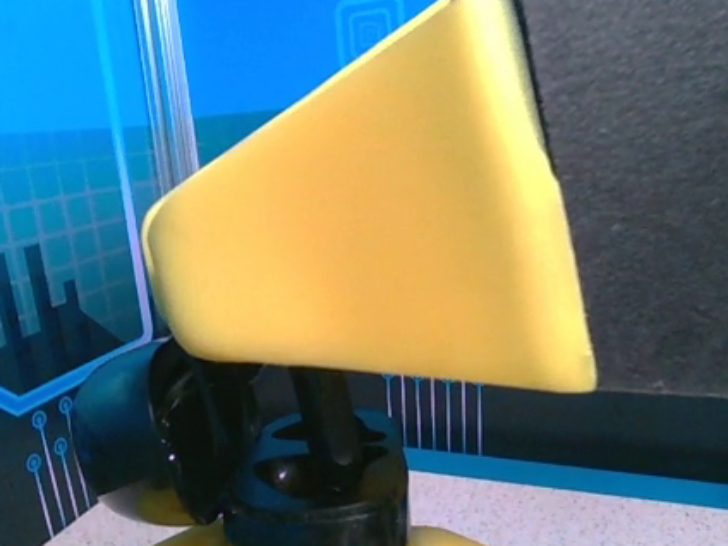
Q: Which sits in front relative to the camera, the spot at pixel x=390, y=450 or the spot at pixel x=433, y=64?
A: the spot at pixel x=433, y=64
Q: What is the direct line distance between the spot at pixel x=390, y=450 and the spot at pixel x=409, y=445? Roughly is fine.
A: 77 centimeters
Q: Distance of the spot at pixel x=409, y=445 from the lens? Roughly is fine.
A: 82 centimeters
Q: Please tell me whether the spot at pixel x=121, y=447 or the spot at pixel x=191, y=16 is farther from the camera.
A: the spot at pixel x=191, y=16
